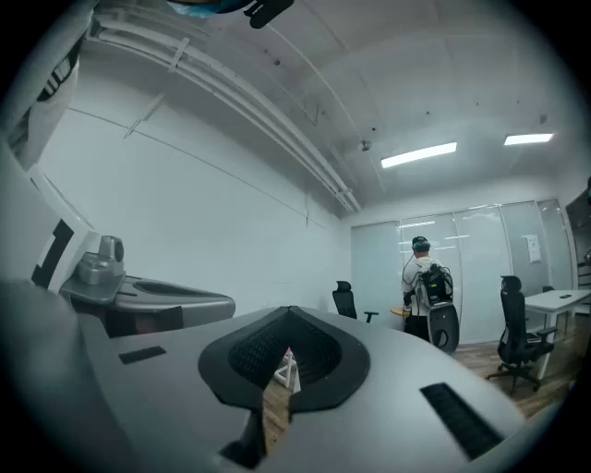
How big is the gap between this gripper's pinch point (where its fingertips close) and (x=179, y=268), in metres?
1.228

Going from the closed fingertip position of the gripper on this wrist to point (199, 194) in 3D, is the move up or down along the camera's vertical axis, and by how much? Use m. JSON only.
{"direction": "up", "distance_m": 0.436}

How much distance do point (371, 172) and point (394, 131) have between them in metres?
0.985

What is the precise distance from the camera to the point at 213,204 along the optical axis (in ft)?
3.874

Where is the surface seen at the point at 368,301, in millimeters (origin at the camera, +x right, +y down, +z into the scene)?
(1467, 1275, 2433)

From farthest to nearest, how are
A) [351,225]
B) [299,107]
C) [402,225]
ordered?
[351,225] > [402,225] > [299,107]

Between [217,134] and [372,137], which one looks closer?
[217,134]

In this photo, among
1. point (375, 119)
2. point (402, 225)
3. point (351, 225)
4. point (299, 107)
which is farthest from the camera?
point (351, 225)

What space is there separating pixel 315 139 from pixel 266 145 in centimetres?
103.3

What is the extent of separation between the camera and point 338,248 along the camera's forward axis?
2.993 metres

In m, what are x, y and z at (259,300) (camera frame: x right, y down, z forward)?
(-0.380, 0.696, 1.429)

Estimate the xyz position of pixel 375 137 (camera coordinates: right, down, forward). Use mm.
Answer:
(1493, -1854, 2049)

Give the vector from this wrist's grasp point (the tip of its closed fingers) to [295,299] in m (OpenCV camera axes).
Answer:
(0.024, 0.819, 1.741)

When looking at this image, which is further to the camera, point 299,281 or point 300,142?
point 299,281

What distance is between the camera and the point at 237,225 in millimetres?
1350

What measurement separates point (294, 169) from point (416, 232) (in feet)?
8.269

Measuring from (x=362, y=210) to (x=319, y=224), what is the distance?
3.887 feet

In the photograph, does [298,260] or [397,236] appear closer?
[298,260]

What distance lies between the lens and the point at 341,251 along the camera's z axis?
3009 mm

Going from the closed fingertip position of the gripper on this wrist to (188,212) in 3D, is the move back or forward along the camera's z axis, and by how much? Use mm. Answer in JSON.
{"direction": "forward", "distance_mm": 901}

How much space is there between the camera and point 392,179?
256.4 centimetres

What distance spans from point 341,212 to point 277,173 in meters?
1.958

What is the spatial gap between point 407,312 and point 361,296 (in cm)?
131.3

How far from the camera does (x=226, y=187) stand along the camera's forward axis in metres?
1.290

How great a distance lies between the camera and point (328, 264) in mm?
2589

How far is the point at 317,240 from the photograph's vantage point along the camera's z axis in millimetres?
2406

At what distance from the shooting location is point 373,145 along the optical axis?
221.4cm
